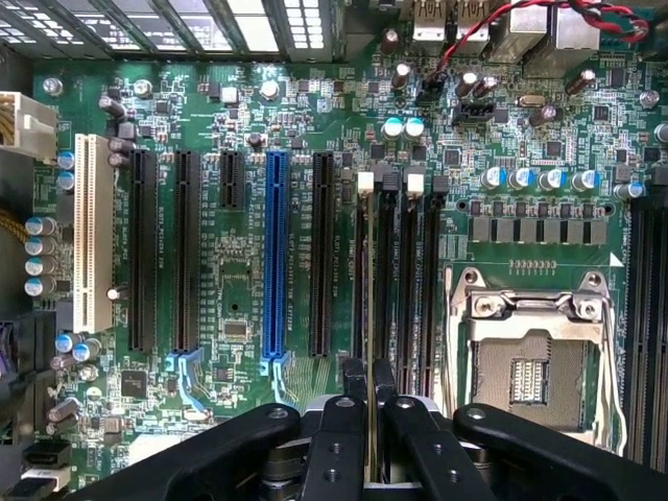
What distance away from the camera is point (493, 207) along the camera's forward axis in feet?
0.606

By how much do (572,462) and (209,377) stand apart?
6.00 inches

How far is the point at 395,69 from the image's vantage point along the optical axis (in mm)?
185

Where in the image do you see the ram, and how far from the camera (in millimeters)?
(367,283), 184 millimeters

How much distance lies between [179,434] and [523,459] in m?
0.157

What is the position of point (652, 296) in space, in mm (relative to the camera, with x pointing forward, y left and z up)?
(184, -145, -19)

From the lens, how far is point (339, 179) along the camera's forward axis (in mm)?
186

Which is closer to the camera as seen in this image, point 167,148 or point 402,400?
point 402,400

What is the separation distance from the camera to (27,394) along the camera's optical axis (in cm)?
17.3

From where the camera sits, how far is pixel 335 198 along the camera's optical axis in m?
0.186

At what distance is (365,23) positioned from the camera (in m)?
0.176

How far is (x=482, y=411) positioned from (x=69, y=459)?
0.193 metres

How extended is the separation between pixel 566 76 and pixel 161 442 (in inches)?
9.77

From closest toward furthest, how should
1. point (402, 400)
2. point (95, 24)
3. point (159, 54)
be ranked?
point (402, 400), point (95, 24), point (159, 54)

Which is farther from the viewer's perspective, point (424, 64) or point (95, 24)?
point (424, 64)

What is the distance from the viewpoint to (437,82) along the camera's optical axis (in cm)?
16.7

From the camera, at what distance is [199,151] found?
18.7 cm

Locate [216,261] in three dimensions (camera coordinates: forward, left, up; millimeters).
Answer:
(189, 54, -3)
